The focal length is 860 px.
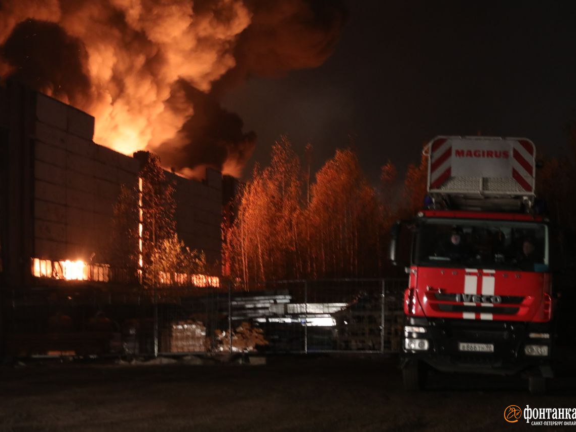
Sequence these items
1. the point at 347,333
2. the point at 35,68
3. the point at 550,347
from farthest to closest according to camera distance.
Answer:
the point at 35,68, the point at 347,333, the point at 550,347

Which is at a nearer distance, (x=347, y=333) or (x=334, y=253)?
(x=347, y=333)

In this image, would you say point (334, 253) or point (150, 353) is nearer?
point (150, 353)

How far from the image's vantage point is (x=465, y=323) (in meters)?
11.6

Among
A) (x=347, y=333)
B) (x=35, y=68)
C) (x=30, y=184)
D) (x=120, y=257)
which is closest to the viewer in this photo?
(x=347, y=333)

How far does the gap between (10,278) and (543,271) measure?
1177 inches

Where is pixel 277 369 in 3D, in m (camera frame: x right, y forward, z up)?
(-0.20, 16.41, -2.93)

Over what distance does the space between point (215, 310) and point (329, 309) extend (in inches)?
105

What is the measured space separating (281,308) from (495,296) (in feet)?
31.2

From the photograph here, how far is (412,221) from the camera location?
39.2ft

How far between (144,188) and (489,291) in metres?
41.2

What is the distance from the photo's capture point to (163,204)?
172 ft

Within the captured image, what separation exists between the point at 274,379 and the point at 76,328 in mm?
8840

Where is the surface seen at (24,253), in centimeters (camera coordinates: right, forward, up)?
(-1183, 3832, -168)

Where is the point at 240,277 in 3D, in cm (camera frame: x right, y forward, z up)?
(-260, 4678, -337)

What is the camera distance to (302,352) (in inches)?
738

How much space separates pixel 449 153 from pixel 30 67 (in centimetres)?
5306

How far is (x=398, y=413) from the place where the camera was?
9.97m

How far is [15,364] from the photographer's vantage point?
18302mm

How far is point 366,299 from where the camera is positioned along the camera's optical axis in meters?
19.4

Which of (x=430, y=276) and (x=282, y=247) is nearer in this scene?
(x=430, y=276)

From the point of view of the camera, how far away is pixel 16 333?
19.8m

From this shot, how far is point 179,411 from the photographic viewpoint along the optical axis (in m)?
10.1
